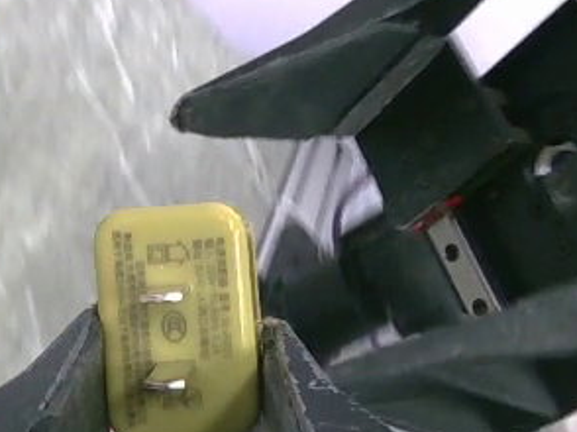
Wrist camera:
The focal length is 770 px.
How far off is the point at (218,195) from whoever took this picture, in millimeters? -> Approx. 560 millimeters
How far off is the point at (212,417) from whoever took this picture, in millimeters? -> Approx. 93 millimeters
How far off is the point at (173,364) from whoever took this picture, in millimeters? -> Approx. 114 millimeters
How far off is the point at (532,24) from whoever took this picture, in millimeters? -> Approx. 691 millimeters
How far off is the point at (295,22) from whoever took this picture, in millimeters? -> Approx. 717 millimeters
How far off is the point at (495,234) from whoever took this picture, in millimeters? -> Approx. 244 millimeters
